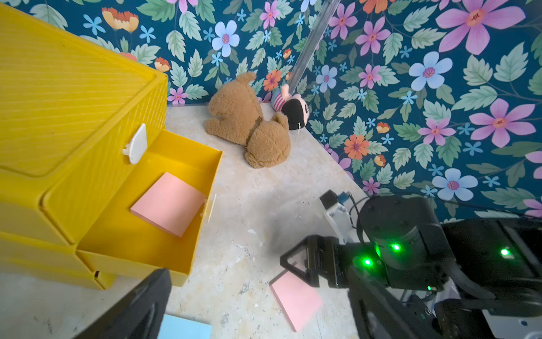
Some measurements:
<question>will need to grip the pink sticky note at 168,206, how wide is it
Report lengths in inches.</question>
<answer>3.0 in</answer>
